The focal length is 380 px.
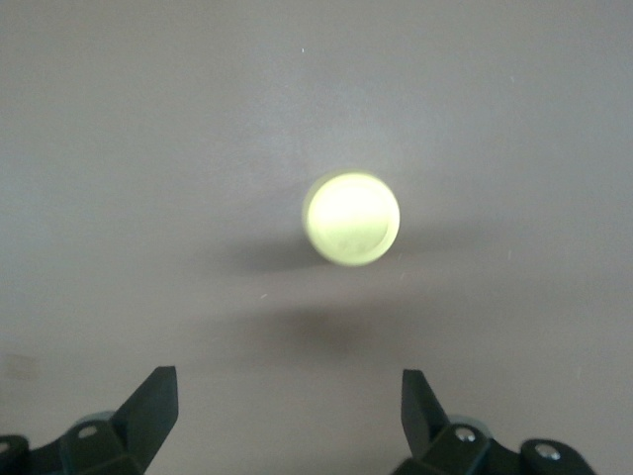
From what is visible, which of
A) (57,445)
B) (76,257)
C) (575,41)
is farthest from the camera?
(76,257)

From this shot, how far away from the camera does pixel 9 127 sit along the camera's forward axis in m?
0.317

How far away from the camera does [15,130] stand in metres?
0.317

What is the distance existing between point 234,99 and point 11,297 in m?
0.262

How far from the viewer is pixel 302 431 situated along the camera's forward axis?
1.093 feet

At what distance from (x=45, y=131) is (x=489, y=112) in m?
0.363

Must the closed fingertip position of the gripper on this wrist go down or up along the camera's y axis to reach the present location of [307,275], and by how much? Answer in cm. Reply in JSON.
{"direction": "up", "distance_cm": 2.9}

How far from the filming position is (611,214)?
0.992ft

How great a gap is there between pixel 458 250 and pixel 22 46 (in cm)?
39.2

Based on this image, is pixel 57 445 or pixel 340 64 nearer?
pixel 57 445

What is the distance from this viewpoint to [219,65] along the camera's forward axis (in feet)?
0.998

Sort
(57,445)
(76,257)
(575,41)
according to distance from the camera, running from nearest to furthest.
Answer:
1. (57,445)
2. (575,41)
3. (76,257)

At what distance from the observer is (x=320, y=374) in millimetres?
327

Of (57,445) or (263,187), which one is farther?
(263,187)

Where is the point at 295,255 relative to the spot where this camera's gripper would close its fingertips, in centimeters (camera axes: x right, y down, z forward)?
(-0.9, -4.6, 15.4)

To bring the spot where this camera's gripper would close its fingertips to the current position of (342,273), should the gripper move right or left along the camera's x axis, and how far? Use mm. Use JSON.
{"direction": "right", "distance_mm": 30}

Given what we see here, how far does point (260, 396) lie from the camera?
1.089ft

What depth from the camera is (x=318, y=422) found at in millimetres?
332

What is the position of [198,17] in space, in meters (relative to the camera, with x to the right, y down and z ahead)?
(-0.096, -0.176, 0.301)

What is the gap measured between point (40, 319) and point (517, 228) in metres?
0.415

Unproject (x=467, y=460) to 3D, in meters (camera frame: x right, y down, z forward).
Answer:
(0.037, 0.055, 0.095)

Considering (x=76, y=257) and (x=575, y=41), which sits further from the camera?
(x=76, y=257)

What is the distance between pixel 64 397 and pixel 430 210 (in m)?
0.360

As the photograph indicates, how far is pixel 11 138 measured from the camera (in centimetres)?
31.8

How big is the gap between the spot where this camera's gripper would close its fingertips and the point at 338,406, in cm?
18.8

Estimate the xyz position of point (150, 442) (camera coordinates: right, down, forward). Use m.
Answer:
(-0.056, 0.067, 0.125)

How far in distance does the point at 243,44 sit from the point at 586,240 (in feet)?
1.037
